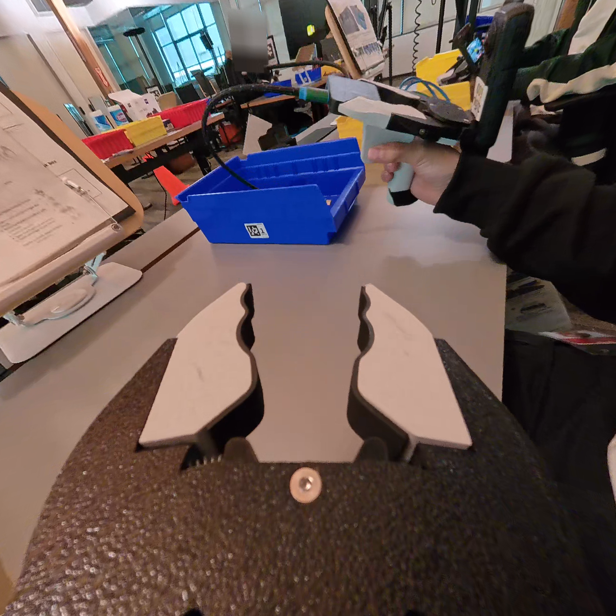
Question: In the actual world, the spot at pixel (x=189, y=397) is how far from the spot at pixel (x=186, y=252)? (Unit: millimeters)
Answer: 525

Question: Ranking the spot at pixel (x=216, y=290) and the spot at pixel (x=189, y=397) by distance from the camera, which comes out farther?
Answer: spot at pixel (x=216, y=290)

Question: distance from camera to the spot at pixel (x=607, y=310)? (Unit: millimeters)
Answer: 276

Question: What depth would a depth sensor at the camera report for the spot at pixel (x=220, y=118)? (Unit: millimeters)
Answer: 1951

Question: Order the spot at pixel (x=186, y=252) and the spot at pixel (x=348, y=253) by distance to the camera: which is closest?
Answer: spot at pixel (x=348, y=253)

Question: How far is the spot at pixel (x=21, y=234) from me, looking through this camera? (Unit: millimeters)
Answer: 342

